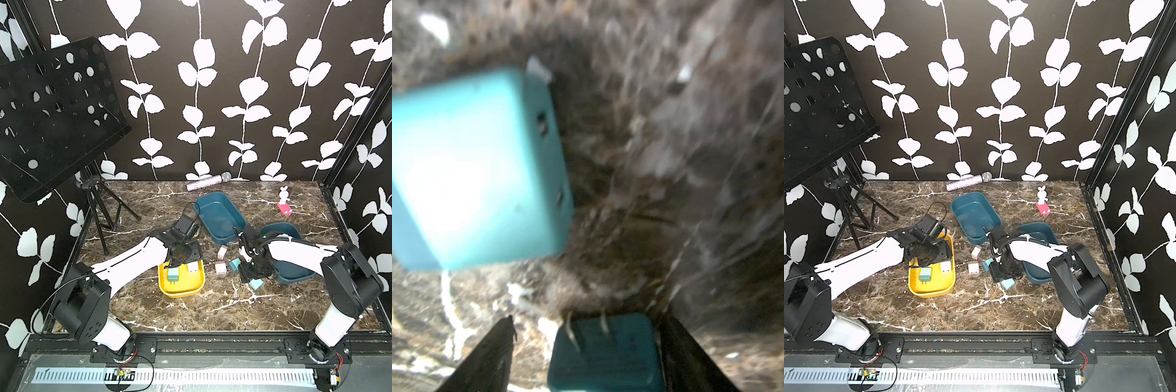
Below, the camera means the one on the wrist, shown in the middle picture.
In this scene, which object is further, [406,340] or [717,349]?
[406,340]

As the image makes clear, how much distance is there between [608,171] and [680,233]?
3.2 cm

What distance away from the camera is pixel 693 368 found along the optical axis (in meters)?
0.067

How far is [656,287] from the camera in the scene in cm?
8.7

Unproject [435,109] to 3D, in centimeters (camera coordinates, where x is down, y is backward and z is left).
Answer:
(-1.5, -4.1, 2.8)

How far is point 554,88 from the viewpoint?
0.203 feet

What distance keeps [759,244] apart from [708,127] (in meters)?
0.042

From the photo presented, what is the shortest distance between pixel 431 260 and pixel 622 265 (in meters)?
0.061

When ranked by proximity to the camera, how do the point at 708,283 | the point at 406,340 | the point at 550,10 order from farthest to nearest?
the point at 406,340, the point at 708,283, the point at 550,10

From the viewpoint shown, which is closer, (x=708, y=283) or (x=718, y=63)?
(x=718, y=63)

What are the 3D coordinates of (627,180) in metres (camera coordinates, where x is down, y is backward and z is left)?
(-0.005, -0.071, -0.012)

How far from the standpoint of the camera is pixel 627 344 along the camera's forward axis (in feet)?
0.280

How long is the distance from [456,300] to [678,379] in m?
0.098

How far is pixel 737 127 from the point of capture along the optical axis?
0.062 metres

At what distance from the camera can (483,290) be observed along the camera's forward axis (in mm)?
98

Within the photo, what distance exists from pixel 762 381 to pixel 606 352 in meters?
0.080

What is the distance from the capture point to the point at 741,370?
102 mm

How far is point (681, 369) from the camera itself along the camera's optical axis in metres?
0.074

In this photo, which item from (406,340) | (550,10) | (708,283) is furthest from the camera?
(406,340)

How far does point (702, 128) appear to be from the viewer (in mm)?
63

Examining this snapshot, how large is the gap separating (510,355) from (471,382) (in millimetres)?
33

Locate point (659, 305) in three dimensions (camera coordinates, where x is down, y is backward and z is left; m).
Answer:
(0.042, -0.091, -0.029)

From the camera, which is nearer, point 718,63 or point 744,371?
point 718,63
